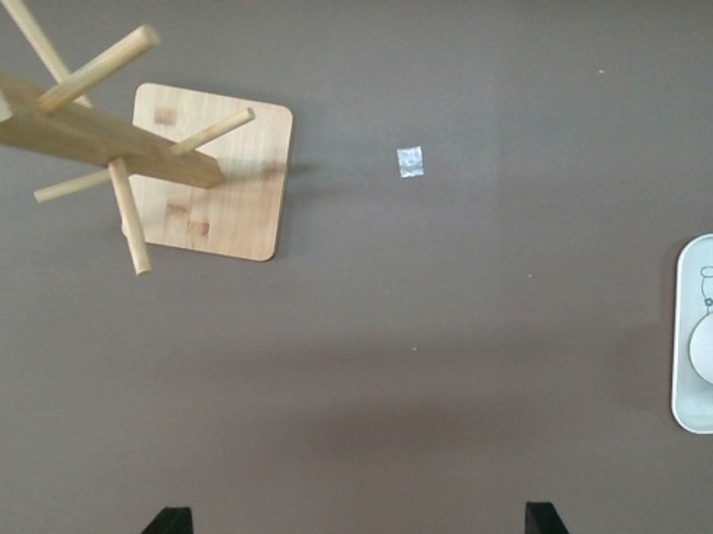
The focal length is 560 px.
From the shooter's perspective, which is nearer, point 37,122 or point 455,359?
point 37,122

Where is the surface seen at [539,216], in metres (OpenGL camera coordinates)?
(0.193, 0.053, -0.584)

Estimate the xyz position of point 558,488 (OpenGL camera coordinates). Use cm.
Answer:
(22.6, -24.8, -59.9)

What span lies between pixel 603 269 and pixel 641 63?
0.214 metres

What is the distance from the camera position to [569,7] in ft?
1.870

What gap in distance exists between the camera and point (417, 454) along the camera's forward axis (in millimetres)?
607

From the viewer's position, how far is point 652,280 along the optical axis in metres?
0.581

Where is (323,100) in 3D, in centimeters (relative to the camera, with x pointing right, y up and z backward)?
(-3.3, 16.9, -59.2)

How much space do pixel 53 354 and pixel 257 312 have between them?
0.750ft

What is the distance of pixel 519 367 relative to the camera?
0.594 meters

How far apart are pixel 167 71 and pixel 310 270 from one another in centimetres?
24.8

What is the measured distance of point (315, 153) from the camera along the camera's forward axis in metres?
0.596

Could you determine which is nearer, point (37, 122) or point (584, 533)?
point (37, 122)

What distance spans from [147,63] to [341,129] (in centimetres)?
20.9

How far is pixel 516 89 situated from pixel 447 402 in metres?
0.338

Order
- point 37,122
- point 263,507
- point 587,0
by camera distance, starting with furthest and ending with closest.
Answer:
point 263,507, point 587,0, point 37,122

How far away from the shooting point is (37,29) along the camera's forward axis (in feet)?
1.182

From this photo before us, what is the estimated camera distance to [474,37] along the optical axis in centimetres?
57.8

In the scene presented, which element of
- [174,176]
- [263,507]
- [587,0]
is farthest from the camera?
[263,507]

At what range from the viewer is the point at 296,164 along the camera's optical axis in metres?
0.598

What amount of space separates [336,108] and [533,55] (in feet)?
0.684

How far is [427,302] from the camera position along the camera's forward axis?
597 mm
